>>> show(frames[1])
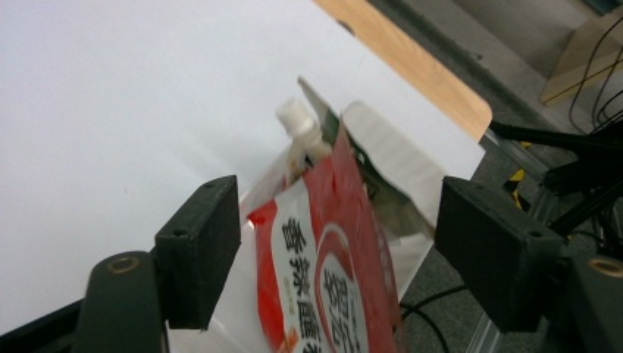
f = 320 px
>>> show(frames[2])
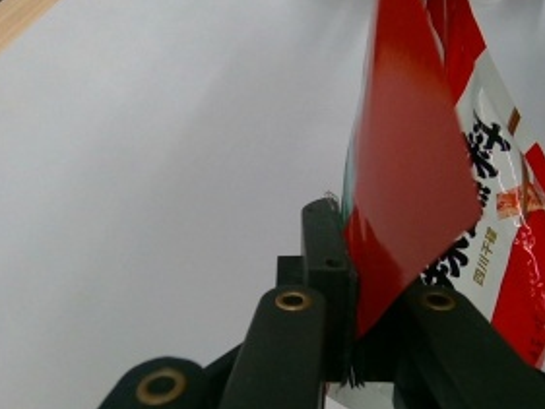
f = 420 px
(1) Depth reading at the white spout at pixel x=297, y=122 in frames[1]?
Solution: Around 7.2 inches.
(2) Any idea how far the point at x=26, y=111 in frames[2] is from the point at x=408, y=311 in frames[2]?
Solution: Around 13.2 inches.
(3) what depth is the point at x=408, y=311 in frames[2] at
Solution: Around 2.9 inches.
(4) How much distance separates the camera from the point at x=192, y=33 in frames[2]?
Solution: Around 13.7 inches.
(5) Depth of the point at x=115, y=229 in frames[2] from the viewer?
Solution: Around 10.3 inches.
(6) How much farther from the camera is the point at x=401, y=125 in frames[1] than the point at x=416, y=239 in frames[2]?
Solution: 13.2 inches.
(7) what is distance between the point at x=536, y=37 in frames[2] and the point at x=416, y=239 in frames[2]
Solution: Around 12.9 inches.
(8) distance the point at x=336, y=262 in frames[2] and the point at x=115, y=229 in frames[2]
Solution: Around 8.2 inches.
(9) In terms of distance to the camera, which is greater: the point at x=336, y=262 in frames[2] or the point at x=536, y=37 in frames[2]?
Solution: The point at x=536, y=37 in frames[2].
